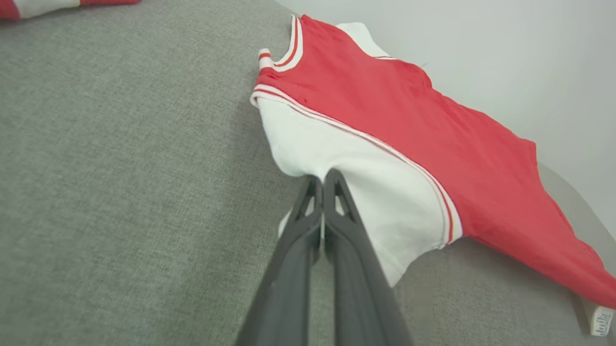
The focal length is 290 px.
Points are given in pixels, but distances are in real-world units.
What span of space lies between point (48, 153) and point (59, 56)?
6.4cm

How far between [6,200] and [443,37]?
2.174 feet

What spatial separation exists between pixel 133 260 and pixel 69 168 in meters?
0.053

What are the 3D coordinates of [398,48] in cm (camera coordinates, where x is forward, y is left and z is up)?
(58.1, -18.7, 25.8)

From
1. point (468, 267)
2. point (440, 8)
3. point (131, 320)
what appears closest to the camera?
point (131, 320)

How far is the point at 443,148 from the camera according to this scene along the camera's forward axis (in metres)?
0.287

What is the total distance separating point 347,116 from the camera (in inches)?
9.19

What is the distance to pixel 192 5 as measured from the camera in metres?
0.252

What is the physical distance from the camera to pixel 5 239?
0.109 m

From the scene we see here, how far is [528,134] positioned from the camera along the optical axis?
683mm

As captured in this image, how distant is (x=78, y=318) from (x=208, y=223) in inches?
2.44

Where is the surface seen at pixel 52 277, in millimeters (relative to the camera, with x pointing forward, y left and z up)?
(110, 100, -41)

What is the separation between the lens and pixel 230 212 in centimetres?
15.6

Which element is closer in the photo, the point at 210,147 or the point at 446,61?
the point at 210,147

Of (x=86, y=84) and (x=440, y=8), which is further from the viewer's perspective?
(x=440, y=8)

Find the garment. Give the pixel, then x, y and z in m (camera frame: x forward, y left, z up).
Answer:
(413, 117), at (0.298, -0.112, 0.059)

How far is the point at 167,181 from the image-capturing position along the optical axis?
0.491 feet

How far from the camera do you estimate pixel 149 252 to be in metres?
0.130
